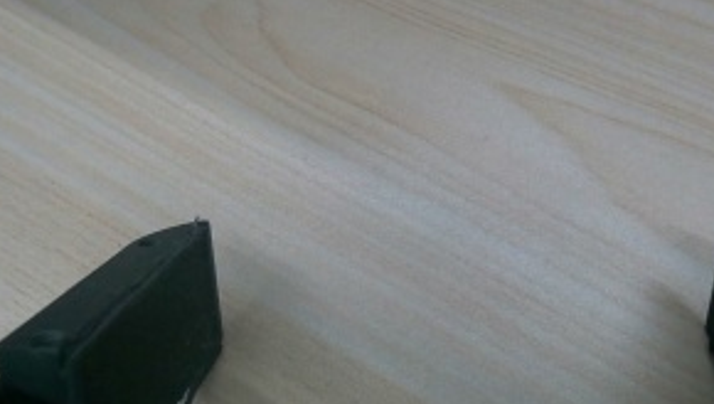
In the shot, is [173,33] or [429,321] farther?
[173,33]

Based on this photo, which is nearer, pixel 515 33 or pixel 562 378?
pixel 562 378

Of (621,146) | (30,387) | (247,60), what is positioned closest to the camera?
(30,387)

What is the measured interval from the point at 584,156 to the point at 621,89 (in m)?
0.022

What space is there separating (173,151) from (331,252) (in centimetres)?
4.4

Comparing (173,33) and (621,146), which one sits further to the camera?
(173,33)

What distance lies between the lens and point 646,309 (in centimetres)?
9.5

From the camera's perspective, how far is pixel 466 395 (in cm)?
9.2

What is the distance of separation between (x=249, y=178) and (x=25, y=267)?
4.6 cm

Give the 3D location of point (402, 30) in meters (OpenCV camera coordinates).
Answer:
(0.012, -0.043, 0.133)

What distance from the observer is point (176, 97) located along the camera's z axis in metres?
0.130

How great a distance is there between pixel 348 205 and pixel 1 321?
0.226ft

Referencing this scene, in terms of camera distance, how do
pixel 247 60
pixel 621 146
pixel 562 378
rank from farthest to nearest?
pixel 247 60 > pixel 621 146 > pixel 562 378

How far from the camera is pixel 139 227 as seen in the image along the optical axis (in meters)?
0.114

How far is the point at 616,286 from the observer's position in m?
0.097

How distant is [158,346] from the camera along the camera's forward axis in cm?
6.8

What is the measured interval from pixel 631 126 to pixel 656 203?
0.063 ft

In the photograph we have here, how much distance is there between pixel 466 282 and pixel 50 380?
69 millimetres

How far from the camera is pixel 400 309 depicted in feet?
0.329

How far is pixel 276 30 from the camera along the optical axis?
0.137 metres

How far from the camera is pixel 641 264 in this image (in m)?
0.099

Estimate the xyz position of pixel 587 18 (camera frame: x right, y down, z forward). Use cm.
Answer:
(5.8, -4.6, 12.9)

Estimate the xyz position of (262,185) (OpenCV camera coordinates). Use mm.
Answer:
(-20, -3, 116)
